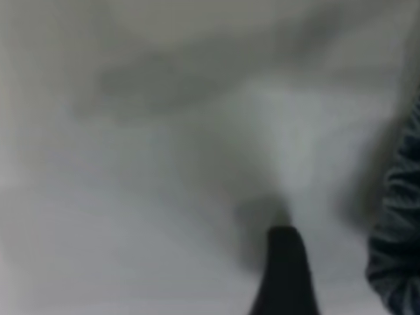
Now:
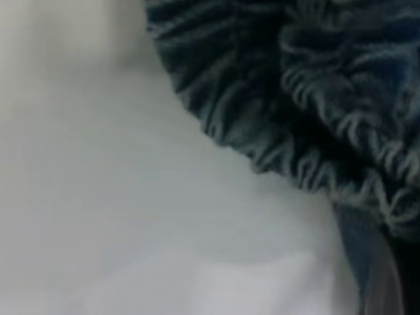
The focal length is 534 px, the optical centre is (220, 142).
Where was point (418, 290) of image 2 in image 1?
on the gripper
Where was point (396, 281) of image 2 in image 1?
on the gripper
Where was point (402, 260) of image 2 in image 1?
on the gripper
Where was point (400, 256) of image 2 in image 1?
on the gripper
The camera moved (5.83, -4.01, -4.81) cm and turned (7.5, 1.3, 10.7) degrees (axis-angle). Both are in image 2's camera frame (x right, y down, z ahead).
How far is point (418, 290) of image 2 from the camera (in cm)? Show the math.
Same point in image 1: it moves with the camera, so can't triangulate
Depth ≈ 9.7 cm
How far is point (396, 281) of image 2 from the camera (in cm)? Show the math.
Same point in image 1: it moves with the camera, so can't triangulate
Depth ≈ 10.3 cm
